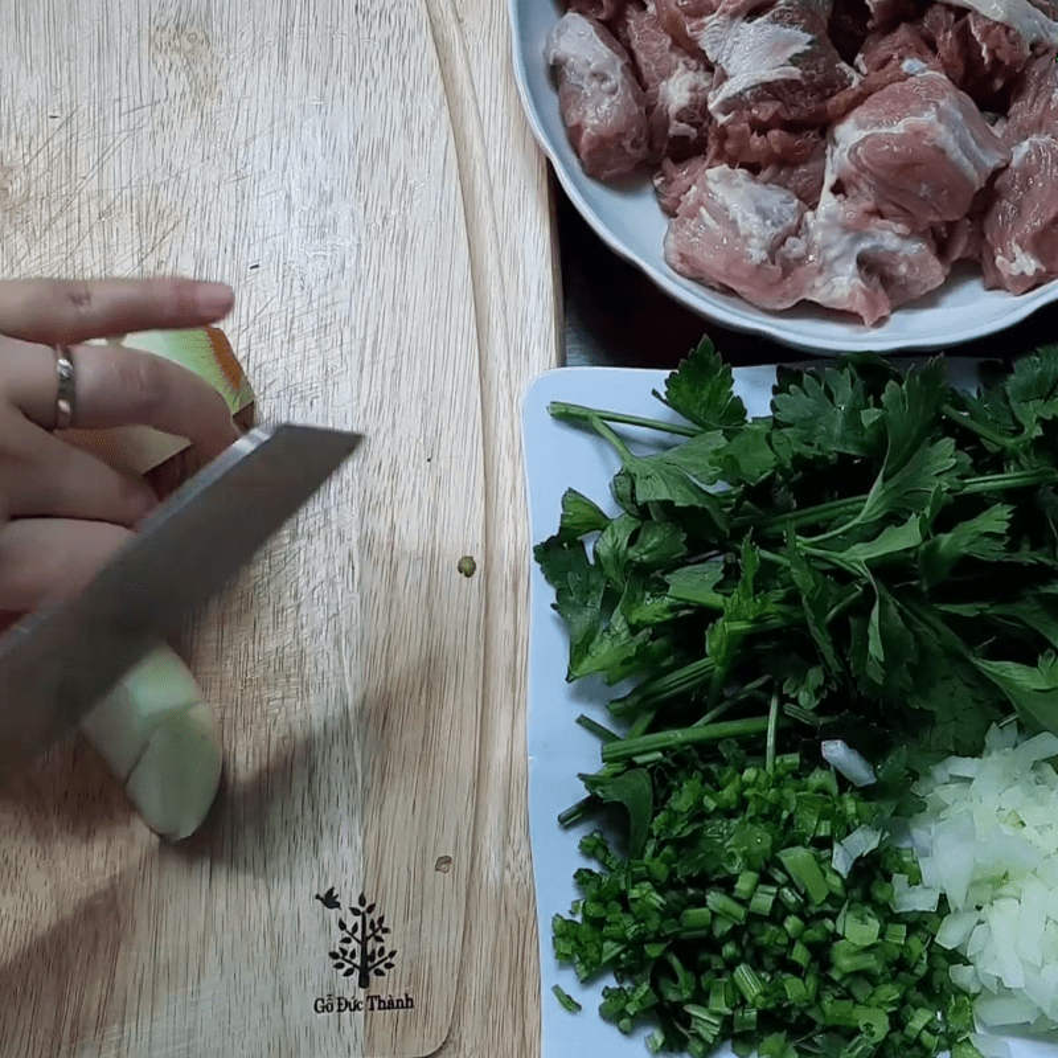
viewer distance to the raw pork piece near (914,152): 45 cm
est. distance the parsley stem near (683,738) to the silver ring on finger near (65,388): 17 cm
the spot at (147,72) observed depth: 50 cm
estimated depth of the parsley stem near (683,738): 43 cm
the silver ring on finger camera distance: 42 cm
